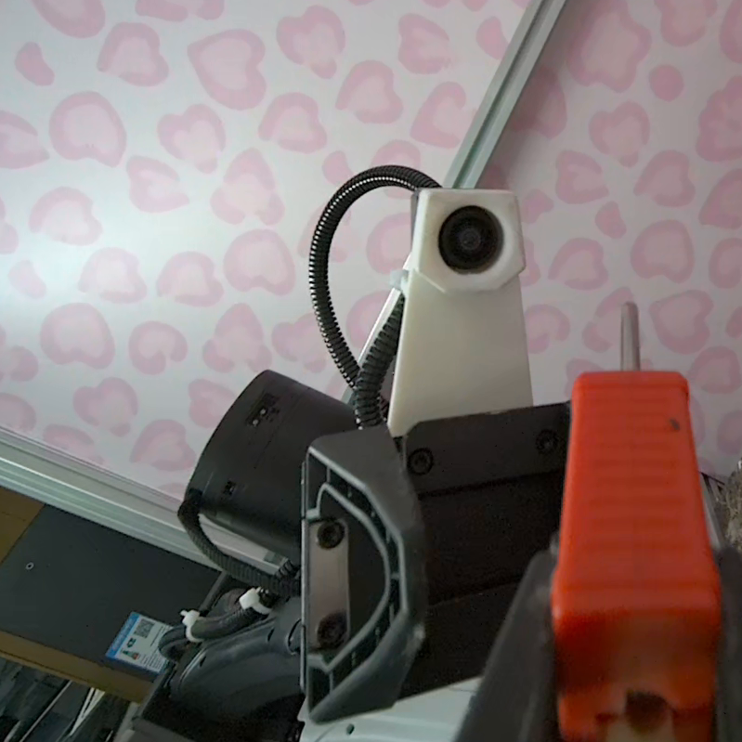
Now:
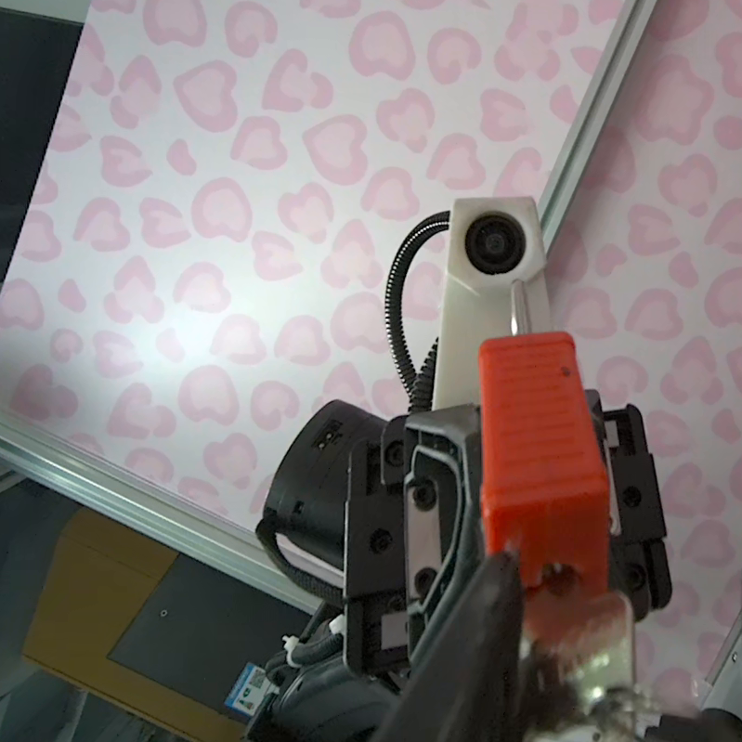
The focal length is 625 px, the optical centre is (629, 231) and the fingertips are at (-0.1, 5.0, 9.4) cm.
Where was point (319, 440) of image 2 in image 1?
[253, 416]
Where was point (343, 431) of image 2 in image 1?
[279, 406]
